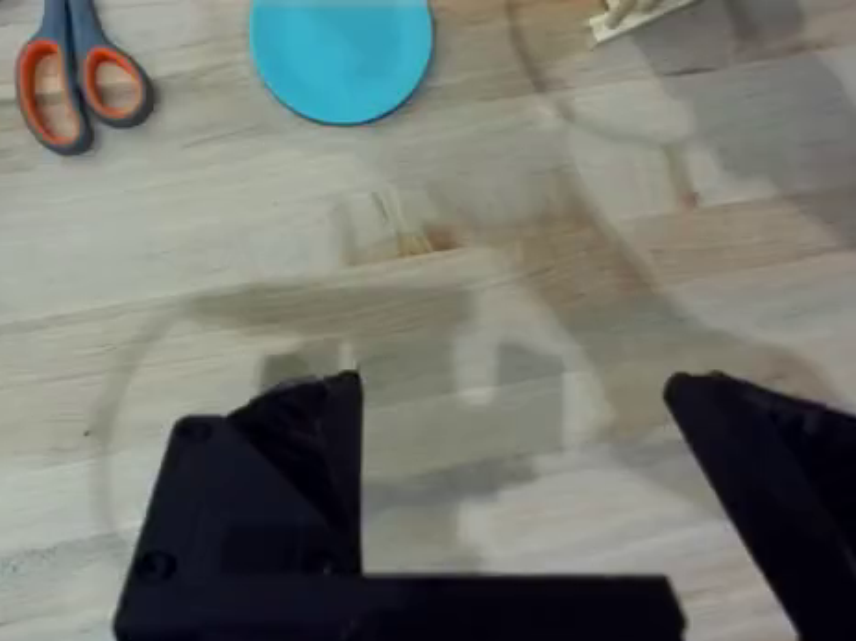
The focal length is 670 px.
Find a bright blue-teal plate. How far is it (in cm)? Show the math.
Location: (341, 48)
Edge pixels: (256, 61), (428, 61)
Span in the image = 428 - 256 = 172 px
Real span ~ 10.8 cm
Distance = focal length * real span / span in the image = 670 * 10.8 / 172 = 42.1 cm
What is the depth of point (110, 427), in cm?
41.9
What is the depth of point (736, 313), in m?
0.447
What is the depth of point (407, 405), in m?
0.432
